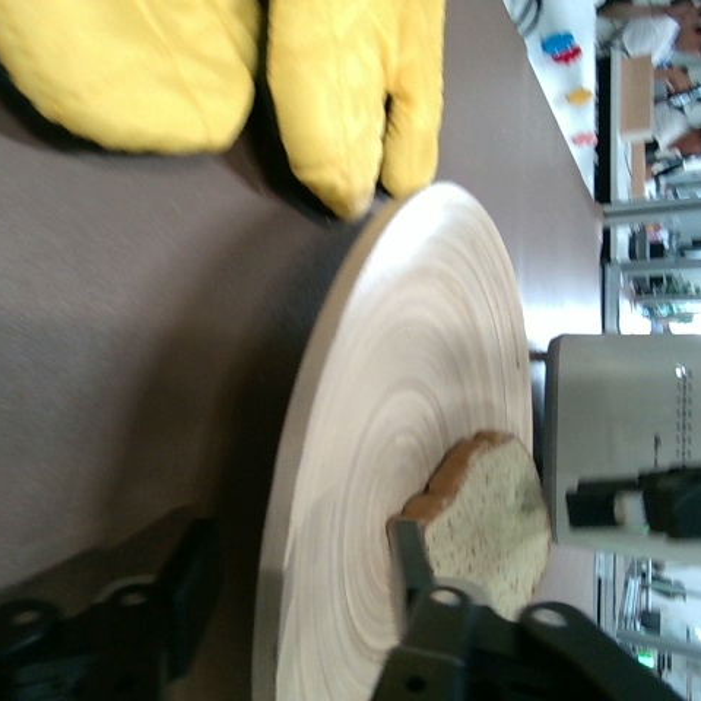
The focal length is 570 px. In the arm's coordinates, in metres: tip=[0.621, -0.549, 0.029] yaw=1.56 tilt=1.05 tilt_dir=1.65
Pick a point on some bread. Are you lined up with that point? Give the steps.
Bread: pixel (479, 511)
Spot straight below the gripper: (220, 552)
Error right in the image ~ 0.151 m
Error up in the image ~ -0.020 m, after correcting for the viewing angle (in raw pixels, the point is above the landing spot)
Image right, in the arm's axes = (cos(yaw), sin(yaw)) = (cos(1.56), sin(1.56)) = (0.011, 1.000)
Image up, in the arm's axes = (-sin(yaw), cos(yaw)) = (-1.000, 0.011)
Move = error right * image right + error up * image up = 0.151 * (0.011, 1.000) + (-0.020) * (-1.000, 0.011) = (0.022, 0.151) m
New position = tip + move = (0.621, -0.549) + (0.022, 0.151) = (0.643, -0.398) m
Length of the move = sqrt(0.022**2 + 0.151**2) = 0.153 m
Lined up (within 0.02 m)? 0.153 >= 0.02, so no
